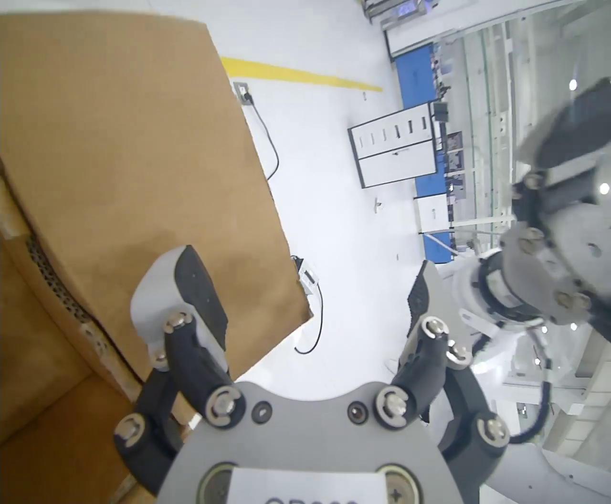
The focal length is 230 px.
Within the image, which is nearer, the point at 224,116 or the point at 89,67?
the point at 89,67

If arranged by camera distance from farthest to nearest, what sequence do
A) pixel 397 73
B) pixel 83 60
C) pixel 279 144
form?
pixel 397 73, pixel 279 144, pixel 83 60

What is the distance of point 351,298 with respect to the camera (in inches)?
87.11

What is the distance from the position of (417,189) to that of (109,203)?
7505mm

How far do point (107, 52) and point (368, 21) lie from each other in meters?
5.734

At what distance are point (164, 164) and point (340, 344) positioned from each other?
2.014 metres

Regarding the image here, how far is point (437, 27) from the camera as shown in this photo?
4.333 meters

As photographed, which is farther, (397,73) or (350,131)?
(397,73)

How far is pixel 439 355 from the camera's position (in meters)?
0.076

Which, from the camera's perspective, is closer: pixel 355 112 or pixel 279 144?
pixel 279 144

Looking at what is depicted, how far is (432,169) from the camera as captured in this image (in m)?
2.479

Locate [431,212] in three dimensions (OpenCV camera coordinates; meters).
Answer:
(3.583, -1.189, 6.761)

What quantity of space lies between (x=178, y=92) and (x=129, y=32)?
34 millimetres

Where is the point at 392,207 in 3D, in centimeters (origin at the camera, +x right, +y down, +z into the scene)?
(148.9, -82.4, 416.2)

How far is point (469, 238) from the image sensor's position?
281.65 inches

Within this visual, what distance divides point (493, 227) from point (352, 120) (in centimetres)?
656.9

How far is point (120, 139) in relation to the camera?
0.349 ft

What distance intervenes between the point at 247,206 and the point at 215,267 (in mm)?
46

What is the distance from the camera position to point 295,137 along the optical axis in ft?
5.355

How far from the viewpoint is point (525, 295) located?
6.01 inches

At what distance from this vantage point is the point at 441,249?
23.050ft

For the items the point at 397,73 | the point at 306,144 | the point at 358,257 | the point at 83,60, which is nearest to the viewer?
the point at 83,60

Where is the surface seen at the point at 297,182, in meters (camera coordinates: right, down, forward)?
(-0.093, -0.496, 1.602)
